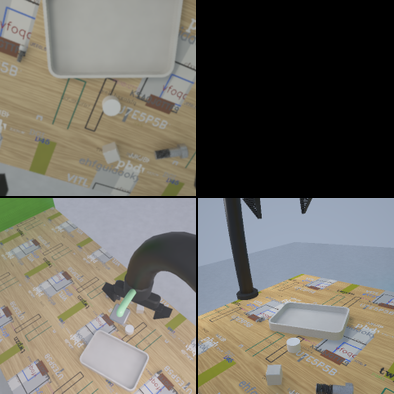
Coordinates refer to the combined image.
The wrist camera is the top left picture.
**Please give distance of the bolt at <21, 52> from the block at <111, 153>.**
The 3D distance between the bolt at <21, 52> and the block at <111, 153> comes to 10.0 in.

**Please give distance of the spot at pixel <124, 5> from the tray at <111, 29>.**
The 3D distance between the spot at pixel <124, 5> and the tray at <111, 29> comes to 1.7 in.

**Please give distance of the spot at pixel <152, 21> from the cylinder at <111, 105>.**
The 3D distance between the spot at pixel <152, 21> and the cylinder at <111, 105> comes to 6.4 in.

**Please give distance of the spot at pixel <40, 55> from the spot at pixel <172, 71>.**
The 3D distance between the spot at pixel <40, 55> and the spot at pixel <172, 71> comes to 9.7 in.

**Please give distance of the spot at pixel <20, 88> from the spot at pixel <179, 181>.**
The 3D distance between the spot at pixel <20, 88> and the spot at pixel <179, 181> comes to 16.0 in.

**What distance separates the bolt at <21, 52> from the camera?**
The range from the camera to the bolt at <21, 52> is 15.5 in.

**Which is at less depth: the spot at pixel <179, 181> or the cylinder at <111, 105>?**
Looking at the spot at pixel <179, 181> and the cylinder at <111, 105>, the camera sits closer to the cylinder at <111, 105>.

